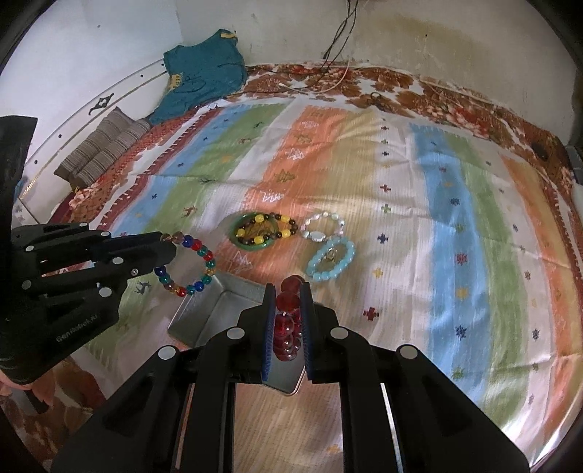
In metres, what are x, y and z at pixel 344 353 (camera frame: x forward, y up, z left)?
(0.066, -0.038, -0.018)

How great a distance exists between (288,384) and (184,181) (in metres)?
0.430

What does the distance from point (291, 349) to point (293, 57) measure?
1129 mm

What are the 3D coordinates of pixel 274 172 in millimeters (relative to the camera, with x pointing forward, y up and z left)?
(427, 130, 34)

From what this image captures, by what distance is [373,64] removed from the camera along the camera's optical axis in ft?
2.271

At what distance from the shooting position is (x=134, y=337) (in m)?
0.243

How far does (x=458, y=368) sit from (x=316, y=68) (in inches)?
42.40

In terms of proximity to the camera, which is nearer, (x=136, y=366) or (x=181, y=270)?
(x=136, y=366)

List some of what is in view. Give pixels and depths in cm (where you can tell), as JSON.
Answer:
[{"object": "shallow metal tray", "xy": [204, 313], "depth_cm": 25.2}, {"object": "multicoloured bead bracelet", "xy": [190, 267]}]

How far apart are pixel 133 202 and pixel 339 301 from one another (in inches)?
19.01

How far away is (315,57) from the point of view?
76.5 cm

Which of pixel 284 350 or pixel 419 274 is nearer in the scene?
pixel 284 350

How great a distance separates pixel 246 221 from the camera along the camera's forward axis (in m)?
0.355

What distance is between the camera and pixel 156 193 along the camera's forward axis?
0.430 m

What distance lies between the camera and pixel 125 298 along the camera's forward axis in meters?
0.283

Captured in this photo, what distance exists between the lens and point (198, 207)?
380 millimetres

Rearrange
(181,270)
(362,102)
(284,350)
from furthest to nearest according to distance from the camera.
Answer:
(362,102) → (181,270) → (284,350)

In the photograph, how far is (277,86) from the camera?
0.721 m
